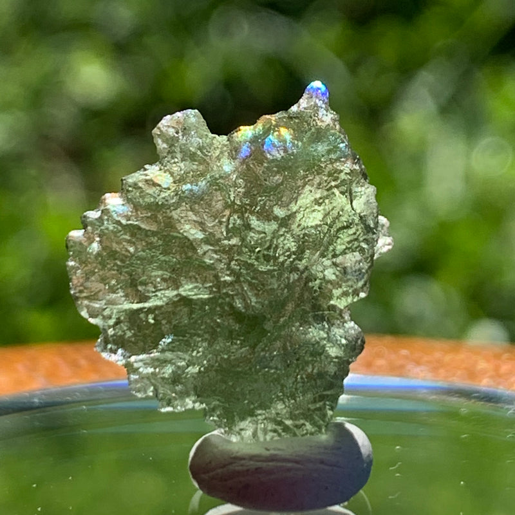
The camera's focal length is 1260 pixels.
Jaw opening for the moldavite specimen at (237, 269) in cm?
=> 2.2
